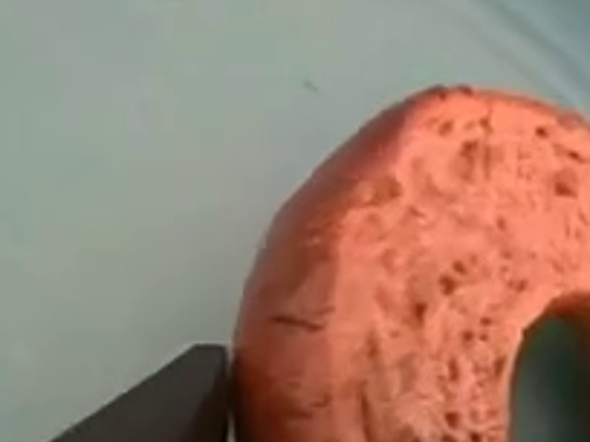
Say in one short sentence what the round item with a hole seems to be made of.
It seems to be made of bread.
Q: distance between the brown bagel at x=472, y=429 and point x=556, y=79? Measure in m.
0.11 metres
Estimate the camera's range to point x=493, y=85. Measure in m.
0.19 metres
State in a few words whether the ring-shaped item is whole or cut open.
Cut open, inside showing
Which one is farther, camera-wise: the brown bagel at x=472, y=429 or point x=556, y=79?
Point x=556, y=79
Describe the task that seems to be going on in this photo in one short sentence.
A gripper seems to be picking up or placing a cut bagel on a pale surface.
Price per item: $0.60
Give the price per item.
The price is $0.60 per item.
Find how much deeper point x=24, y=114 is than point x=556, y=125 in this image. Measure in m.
0.04 metres
